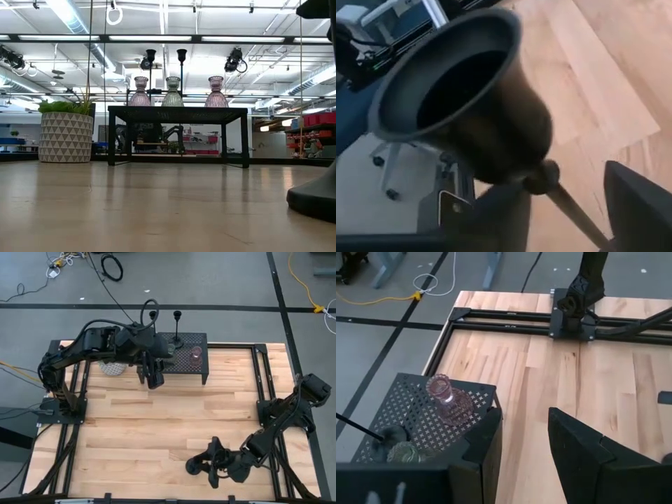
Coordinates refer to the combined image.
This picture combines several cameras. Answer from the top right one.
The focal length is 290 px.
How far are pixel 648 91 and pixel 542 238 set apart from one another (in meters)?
0.17

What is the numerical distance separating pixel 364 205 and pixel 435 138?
6.943 ft

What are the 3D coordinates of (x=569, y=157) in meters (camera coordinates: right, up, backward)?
(0.064, -0.031, -0.280)

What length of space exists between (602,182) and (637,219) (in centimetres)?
18.1

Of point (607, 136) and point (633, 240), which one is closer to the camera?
point (633, 240)

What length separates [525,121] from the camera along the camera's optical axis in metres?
0.06

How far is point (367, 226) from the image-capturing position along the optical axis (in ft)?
5.92

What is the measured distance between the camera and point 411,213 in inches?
65.44

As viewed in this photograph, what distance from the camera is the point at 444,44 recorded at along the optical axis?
68 mm

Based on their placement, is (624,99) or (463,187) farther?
(463,187)

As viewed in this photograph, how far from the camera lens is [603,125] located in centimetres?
27.9

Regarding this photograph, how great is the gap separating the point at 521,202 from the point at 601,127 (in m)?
0.22

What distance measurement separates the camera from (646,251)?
0.230ft

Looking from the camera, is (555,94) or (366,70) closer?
(555,94)

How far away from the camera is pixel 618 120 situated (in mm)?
272

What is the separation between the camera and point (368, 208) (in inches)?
74.74

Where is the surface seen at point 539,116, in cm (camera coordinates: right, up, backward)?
(0.8, 0.2, -6.5)
